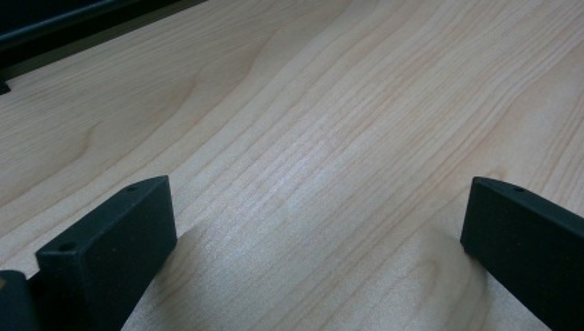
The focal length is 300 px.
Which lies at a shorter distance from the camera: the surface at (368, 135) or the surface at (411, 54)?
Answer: surface at (368, 135)
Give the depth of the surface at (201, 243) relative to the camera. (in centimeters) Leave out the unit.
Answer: 7.6
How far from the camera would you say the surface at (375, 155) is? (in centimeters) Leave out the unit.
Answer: 9.4
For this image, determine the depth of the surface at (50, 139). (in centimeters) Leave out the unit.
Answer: 9.4
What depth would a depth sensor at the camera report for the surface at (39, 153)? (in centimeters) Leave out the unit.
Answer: 9.1
